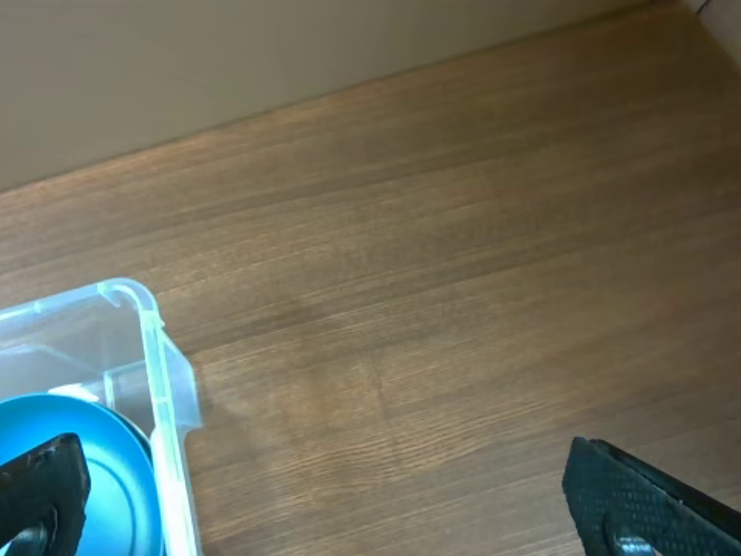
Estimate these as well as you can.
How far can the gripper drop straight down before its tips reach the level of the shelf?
roughly 13.0 inches
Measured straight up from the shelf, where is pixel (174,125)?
roughly 0.8 inches
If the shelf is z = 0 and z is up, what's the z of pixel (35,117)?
roughly 3.1 inches
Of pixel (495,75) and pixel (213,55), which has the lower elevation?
pixel (495,75)
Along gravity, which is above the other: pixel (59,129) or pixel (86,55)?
pixel (86,55)
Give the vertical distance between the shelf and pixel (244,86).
roughly 1.6 inches
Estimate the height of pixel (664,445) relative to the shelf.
roughly 0.0 inches
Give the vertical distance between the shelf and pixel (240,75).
roughly 2.3 inches
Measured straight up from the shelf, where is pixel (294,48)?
roughly 2.8 inches
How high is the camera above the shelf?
roughly 17.0 inches
